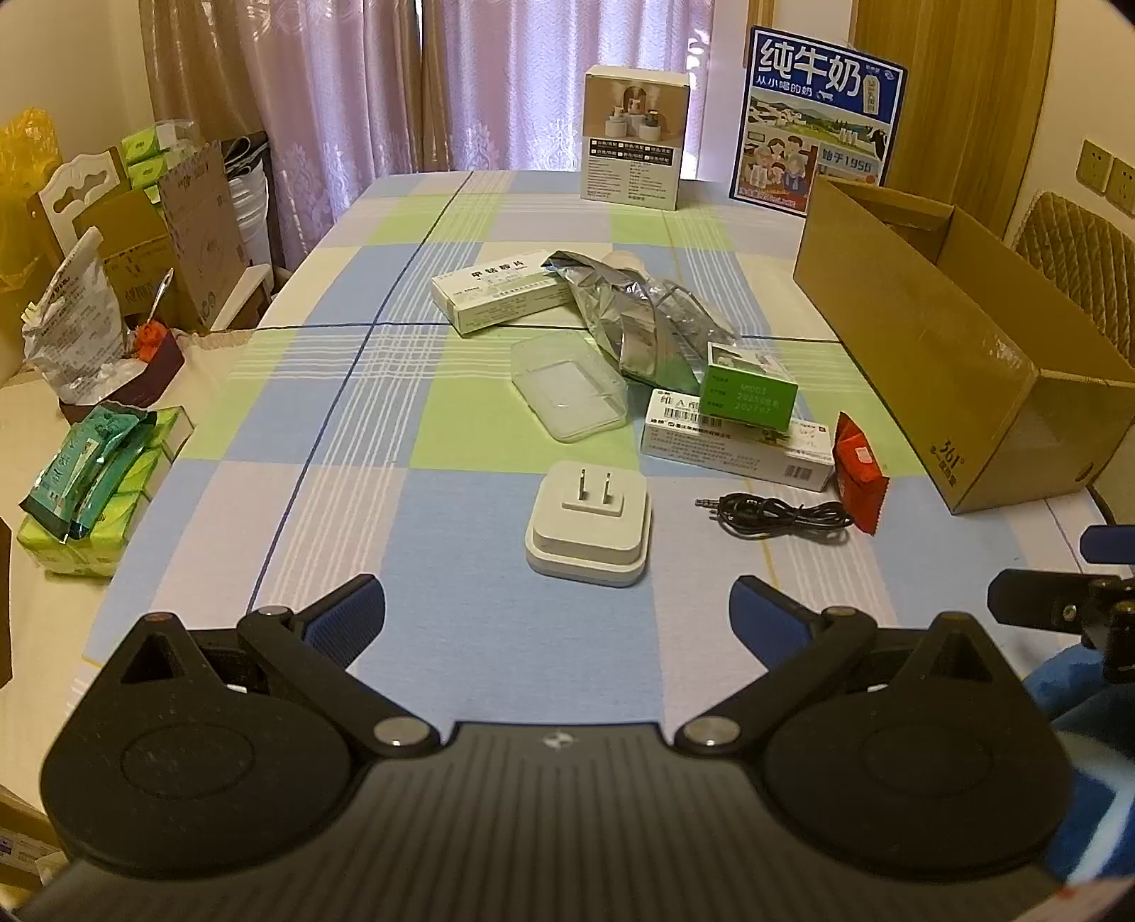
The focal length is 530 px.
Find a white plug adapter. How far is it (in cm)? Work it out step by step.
Pixel: (589, 528)
Edge pixels: (531, 513), (650, 533)
Size in pixels = √((650 - 531)² + (533 - 513)²) = 121 px
True size ≈ 6.2 cm
Distance from the camera = focal length × true size / size in pixels = 530 × 6.2 / 121 = 27.2 cm
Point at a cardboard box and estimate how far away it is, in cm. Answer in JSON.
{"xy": [950, 369], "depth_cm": 29.5}
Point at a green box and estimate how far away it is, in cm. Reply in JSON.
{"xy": [748, 393], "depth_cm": 29.0}
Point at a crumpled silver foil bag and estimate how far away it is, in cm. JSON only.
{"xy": [624, 312], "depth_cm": 37.2}
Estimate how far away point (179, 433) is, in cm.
62.0
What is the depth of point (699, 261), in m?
0.55
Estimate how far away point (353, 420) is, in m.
0.36
